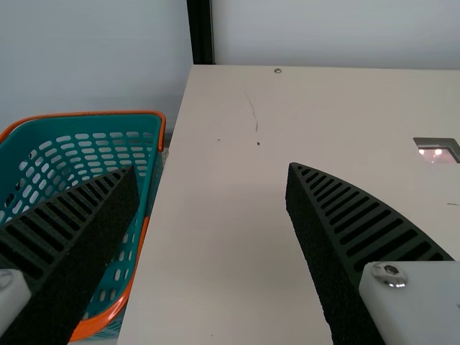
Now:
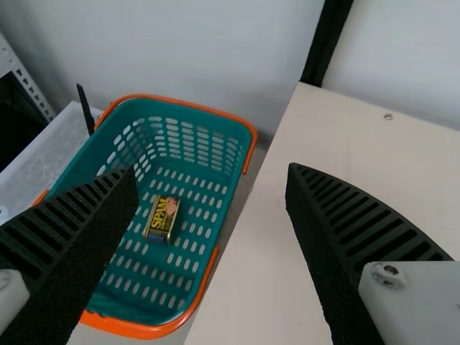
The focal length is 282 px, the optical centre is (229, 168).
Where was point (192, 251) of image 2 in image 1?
hidden
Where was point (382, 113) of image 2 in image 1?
[272, 69]
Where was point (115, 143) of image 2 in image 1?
[21, 169]
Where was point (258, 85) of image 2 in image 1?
[162, 86]
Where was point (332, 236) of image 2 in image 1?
on the gripper
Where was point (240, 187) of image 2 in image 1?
hidden
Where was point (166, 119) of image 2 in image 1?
[76, 136]
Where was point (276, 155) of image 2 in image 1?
[185, 123]
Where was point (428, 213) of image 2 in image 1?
[331, 129]
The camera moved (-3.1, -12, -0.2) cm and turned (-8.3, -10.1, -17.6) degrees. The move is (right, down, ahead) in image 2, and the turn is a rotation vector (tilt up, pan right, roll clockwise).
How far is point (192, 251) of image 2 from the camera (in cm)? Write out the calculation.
In image 1: hidden, so can't triangulate
Depth by eye ≈ 57.6 cm
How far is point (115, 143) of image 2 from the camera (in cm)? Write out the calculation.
In image 1: (21, 169)
Lens distortion: small
Corrected for the turn = (21, 169) rotated by (8.3, 10.1, 17.6) degrees = (99, 79)
Disparity in y = 79 − 143 = -64 px
Pixels from centre = 79 − 168 = -89 px
Depth = (focal length × move down − pixels from centre × move ahead) / disparity = (282 × (-12) − (-89) × (-0.2)) / (-64) = (-3384 − 17.8) / (-64) = -3401.8 / (-64) = 53.2 cm
